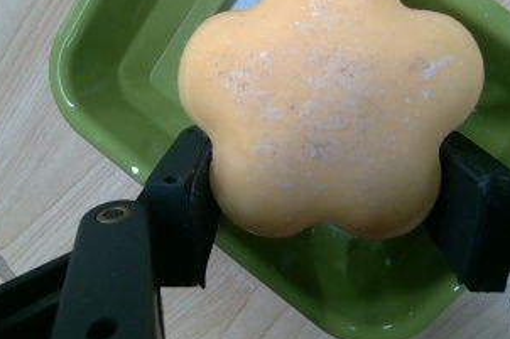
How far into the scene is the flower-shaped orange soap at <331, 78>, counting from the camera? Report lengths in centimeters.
6.7 cm
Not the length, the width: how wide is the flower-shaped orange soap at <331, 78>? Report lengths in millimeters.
59 mm
